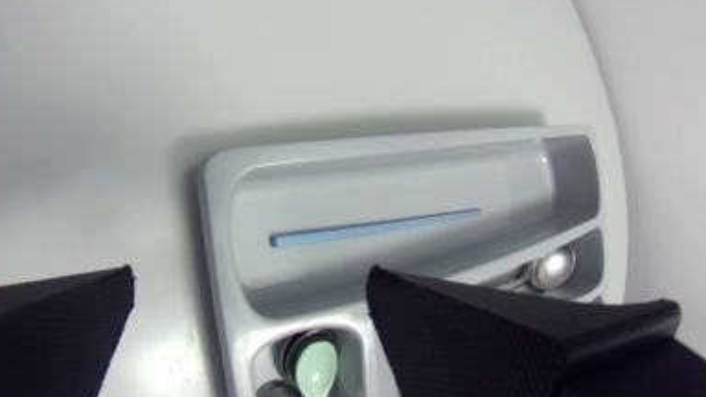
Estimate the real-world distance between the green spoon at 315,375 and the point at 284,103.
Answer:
approx 0.156 m
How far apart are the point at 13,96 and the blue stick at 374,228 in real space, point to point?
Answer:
Roughly 0.221 m in a straight line.
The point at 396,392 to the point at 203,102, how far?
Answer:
About 0.216 m apart.
